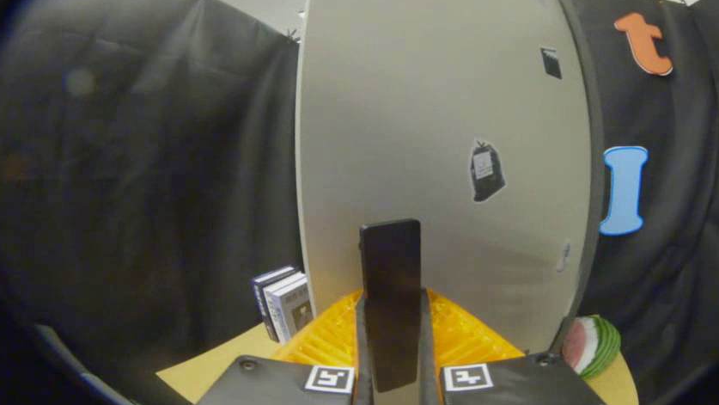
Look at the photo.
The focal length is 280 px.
The spot at (283, 257) is farther from the camera than the round watermelon-slice toy seen at (591, 346) by 622 millimetres.
The distance between the lens and the spot at (187, 257) is 727 millimetres.
The camera is separated from the spot at (264, 100) by 930 millimetres.
